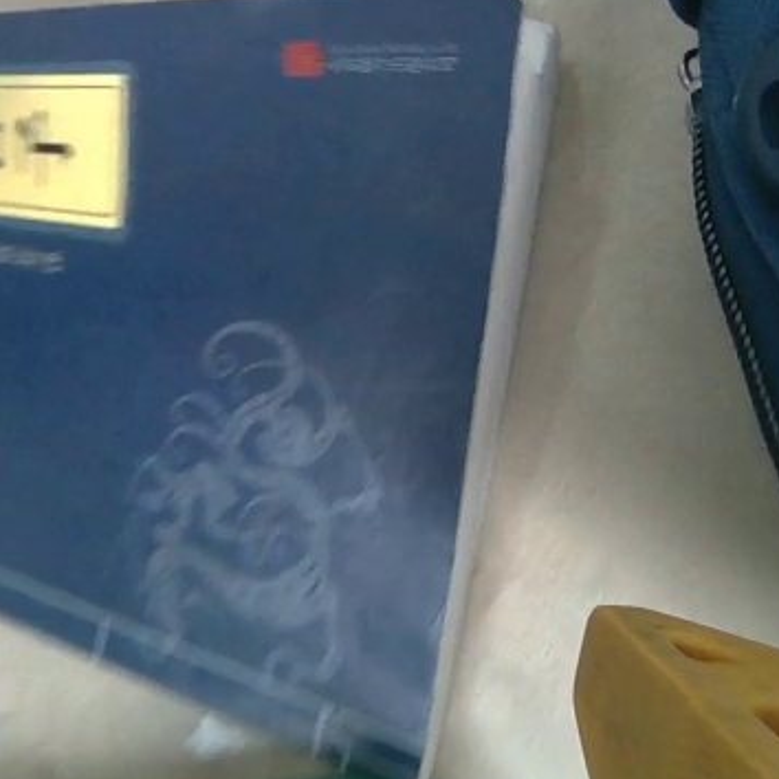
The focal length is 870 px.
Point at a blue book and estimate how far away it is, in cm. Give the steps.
Pixel: (150, 379)
Endpoints: (100, 659), (205, 0)
Span in the image = sqrt((205 - 100)^2 + (659 - 0)^2) = 667 px
Real span: about 12.8 cm
Distance from the camera = focal length * real span / span in the image = 870 * 12.8 / 667 = 16.7 cm
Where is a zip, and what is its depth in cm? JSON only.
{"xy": [716, 262], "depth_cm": 12.0}
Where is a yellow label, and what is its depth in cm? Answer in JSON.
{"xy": [7, 144], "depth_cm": 18.8}
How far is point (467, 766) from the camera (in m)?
0.143
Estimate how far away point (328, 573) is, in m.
0.147
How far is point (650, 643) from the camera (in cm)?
8.0
